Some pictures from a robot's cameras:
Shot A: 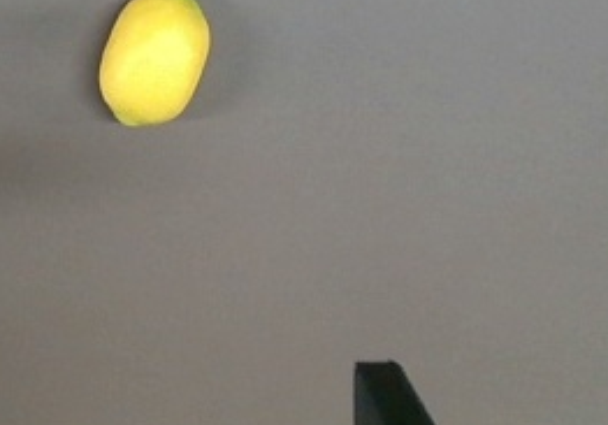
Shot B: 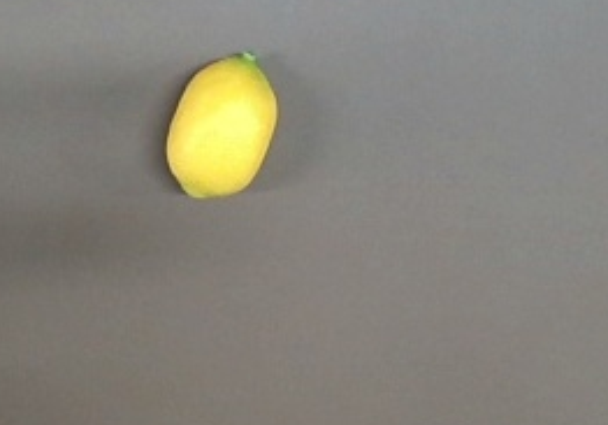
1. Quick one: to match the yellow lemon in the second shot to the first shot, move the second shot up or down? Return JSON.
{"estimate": "up"}
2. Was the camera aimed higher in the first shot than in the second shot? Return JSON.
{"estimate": "no"}
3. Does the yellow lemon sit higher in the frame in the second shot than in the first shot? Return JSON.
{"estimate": "no"}
